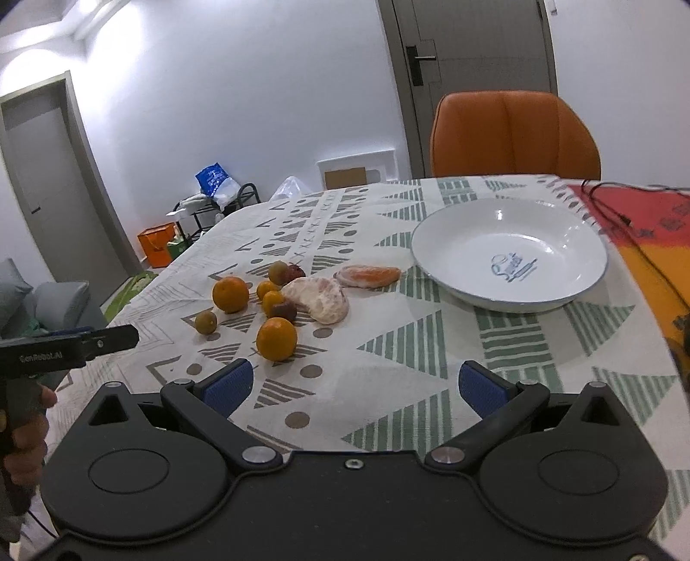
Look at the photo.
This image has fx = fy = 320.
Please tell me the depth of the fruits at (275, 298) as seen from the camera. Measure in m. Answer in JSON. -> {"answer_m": 0.33}
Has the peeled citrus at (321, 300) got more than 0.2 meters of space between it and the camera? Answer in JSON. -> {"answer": true}
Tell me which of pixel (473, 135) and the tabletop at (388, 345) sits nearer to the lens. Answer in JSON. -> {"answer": "tabletop at (388, 345)"}
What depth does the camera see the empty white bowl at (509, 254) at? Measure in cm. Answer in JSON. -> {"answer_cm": 32}
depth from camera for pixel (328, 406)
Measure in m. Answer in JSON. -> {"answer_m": 0.22}
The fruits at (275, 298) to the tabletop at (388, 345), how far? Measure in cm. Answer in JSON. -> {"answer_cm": 13}
